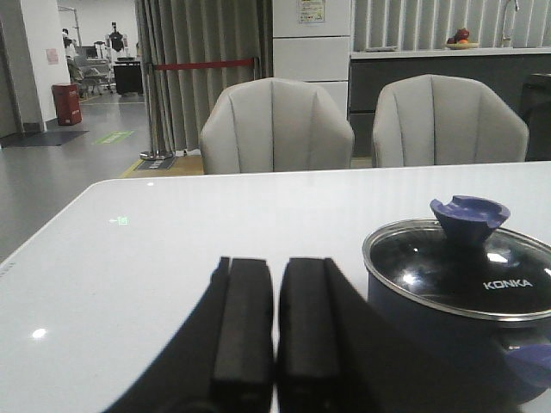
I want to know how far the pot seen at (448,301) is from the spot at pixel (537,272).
About 0.084m.
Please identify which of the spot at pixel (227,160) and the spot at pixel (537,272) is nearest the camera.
The spot at pixel (537,272).
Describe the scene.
A dark pot with a glossy lid and a blue knob sits at the right of a white table, with black gripper fingers reaching in from the bottom. Two light-coloured chairs stand on the far side of the table. Behind them are a grey curtain, white cabinets and a counter, with more of the room visible at the left.
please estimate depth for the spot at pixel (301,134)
About 1.299m.
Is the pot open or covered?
The pot is covered by its lid.
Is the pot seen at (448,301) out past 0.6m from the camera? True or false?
False.
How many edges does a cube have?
A cube has twelve edges.
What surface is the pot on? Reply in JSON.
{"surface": "table", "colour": "white"}
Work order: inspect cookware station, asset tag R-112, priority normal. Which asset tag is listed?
Asset tag R-112.
